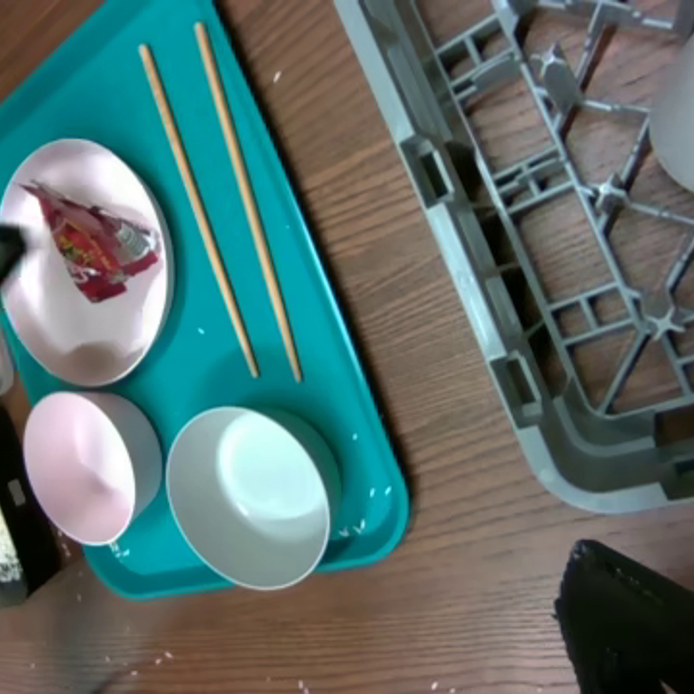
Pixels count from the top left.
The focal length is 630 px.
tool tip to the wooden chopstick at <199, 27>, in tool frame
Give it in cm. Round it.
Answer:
4 to the left / 9 up / 38 forward
